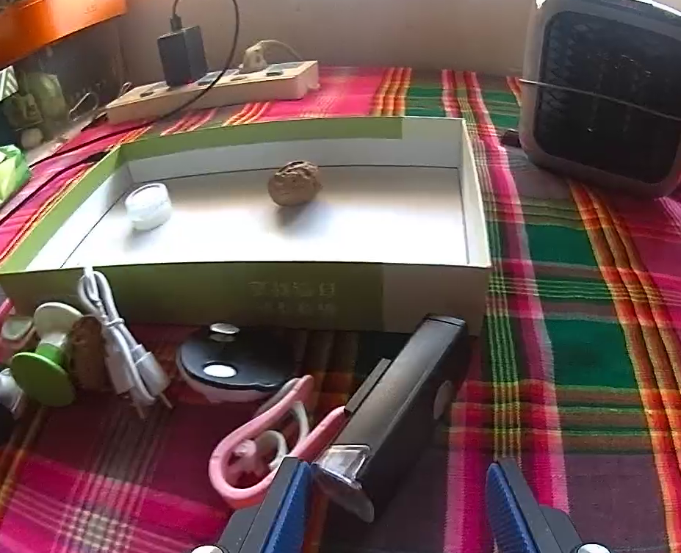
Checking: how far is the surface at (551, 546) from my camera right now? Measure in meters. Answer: about 0.068 m
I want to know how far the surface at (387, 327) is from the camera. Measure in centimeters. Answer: about 17.1 cm
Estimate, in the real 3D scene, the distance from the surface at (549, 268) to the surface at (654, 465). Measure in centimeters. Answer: about 10.7 cm
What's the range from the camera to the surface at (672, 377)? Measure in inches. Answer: about 5.6 in
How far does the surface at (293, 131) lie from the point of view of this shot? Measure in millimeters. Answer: about 275 mm
